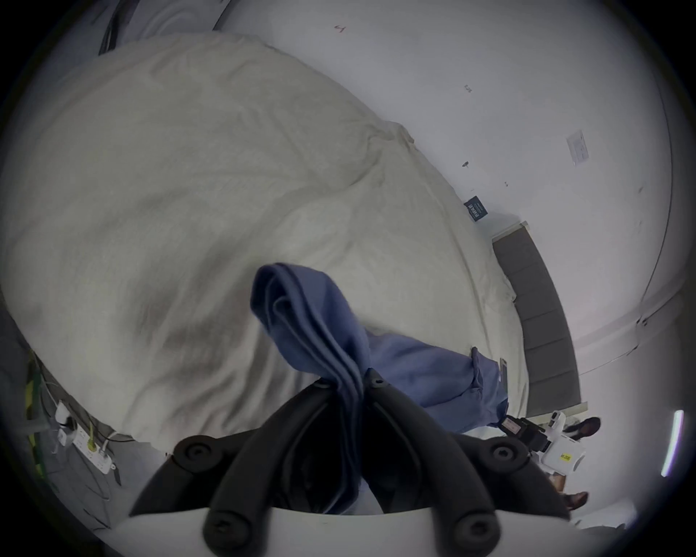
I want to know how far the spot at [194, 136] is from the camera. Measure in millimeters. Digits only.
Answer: 166
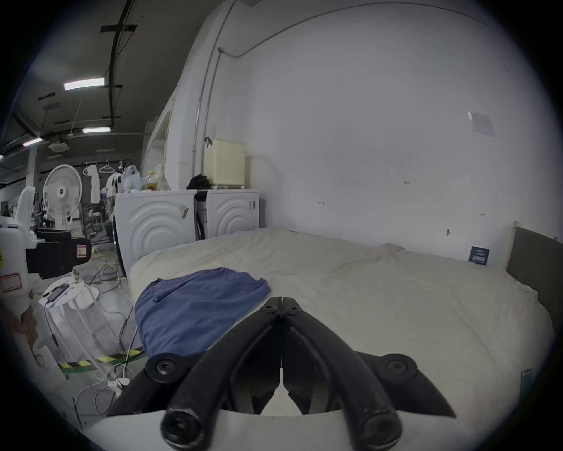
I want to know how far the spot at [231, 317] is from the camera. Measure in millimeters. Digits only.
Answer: 375
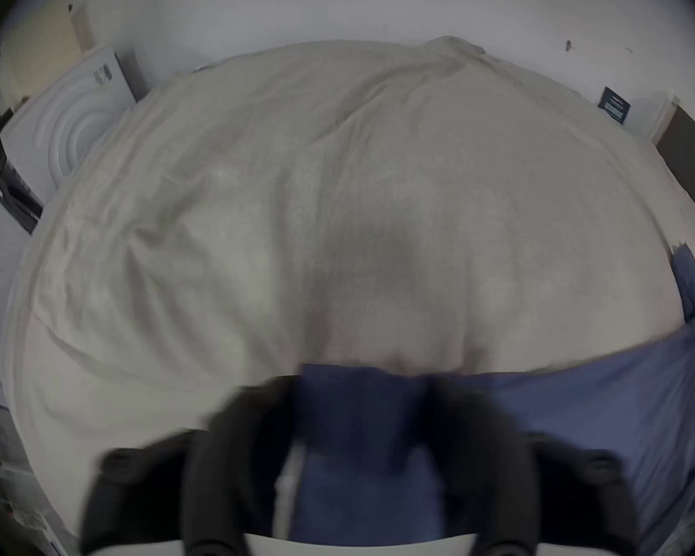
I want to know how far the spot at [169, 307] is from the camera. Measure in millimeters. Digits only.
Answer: 121
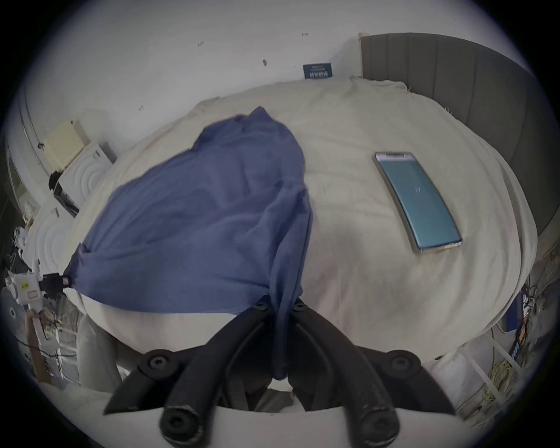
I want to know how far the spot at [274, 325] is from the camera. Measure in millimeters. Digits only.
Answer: 84
